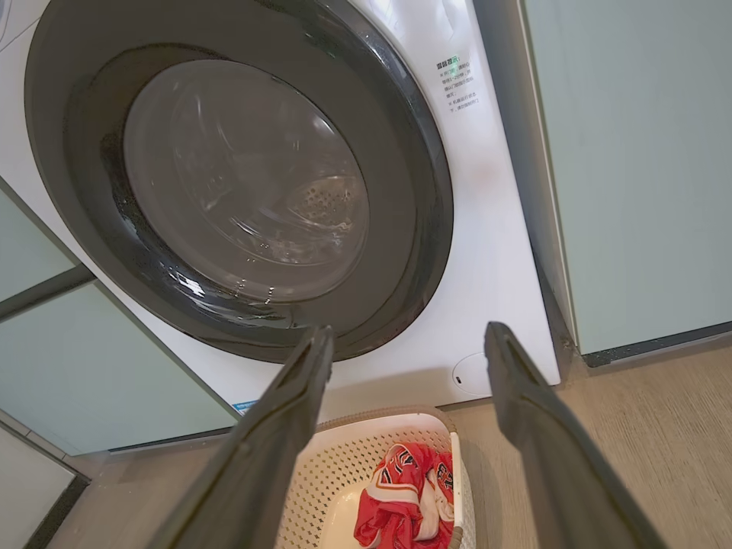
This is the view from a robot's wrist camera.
Operator: is the spot at pixel [579, 90] further away than 10 centimeters from cam
Write 1 for yes and 0 for no.
Robot: 1
Operator: Give the depth of the spot at pixel [12, 319] relative to the camera. (in centimetres) Just the number.
Robot: 68.6
Operator: Which lies at the greater depth: the spot at pixel [69, 27] or the spot at pixel [147, 333]?
Robot: spot at pixel [147, 333]
Operator: distance from camera to the spot at pixel [497, 130]? (in centimetres) Just the number.
Robot: 37.8
Operator: Distance of the spot at pixel [436, 390] from the lens? (in centimetres) Just the number.
Robot: 64.9
